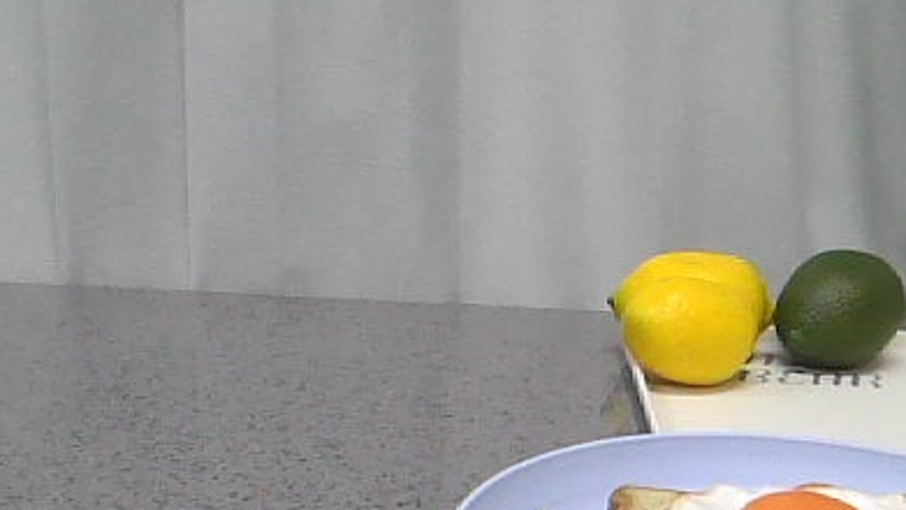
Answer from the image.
- Jaw opening for the lemon at (689, 330)?
a: 122 millimetres
b: 352 millimetres
c: 208 millimetres
d: 72 millimetres
- d: 72 millimetres
